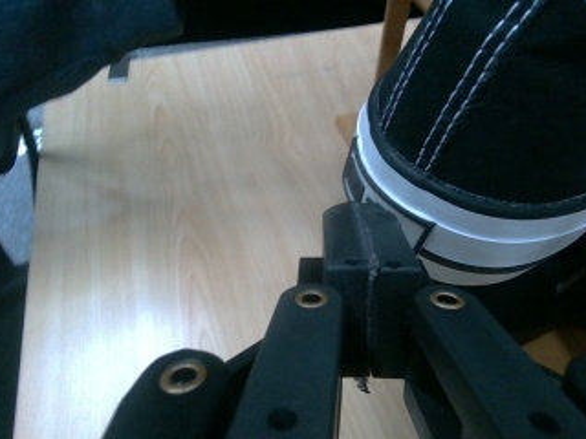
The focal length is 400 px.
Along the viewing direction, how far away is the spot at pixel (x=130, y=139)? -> 42.0 centimetres
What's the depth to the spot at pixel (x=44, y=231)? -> 35.6 centimetres
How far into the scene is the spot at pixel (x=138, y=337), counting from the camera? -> 30.2 centimetres
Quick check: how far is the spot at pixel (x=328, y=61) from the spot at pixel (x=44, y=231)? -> 36.6 centimetres
